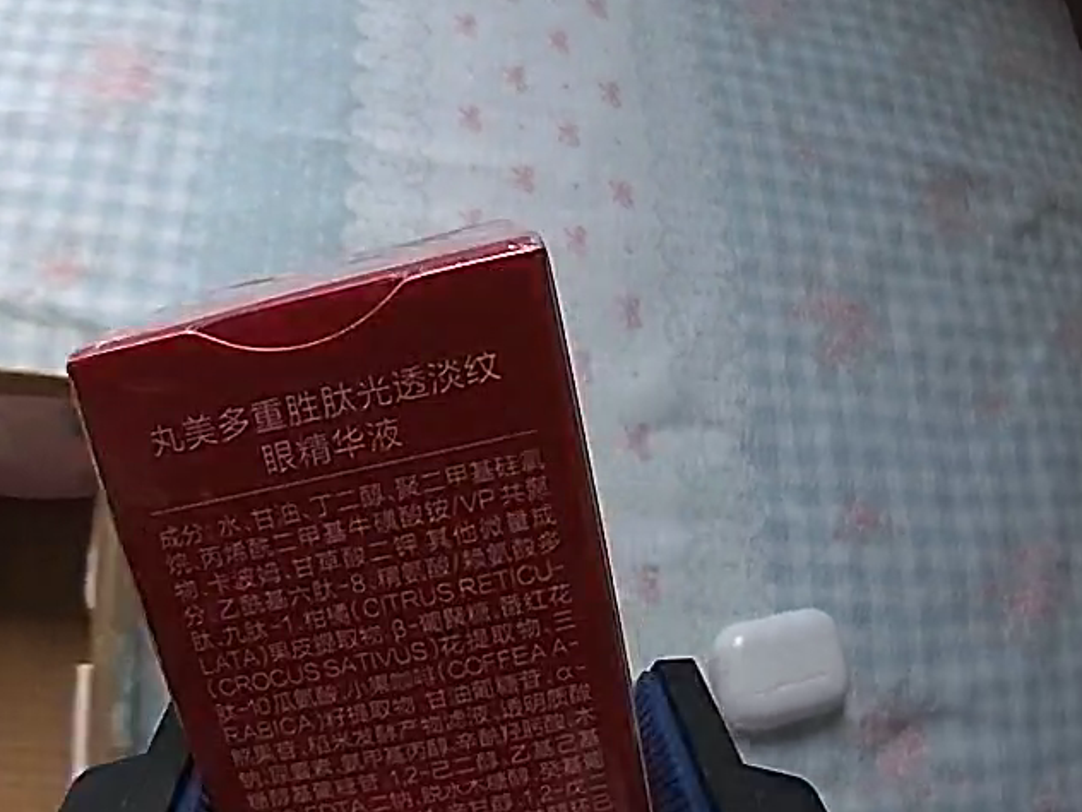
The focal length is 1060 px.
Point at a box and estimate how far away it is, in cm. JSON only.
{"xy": [348, 475], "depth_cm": 8.6}
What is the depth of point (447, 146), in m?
0.476
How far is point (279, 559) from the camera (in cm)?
8.7
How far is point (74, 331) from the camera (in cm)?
40.7
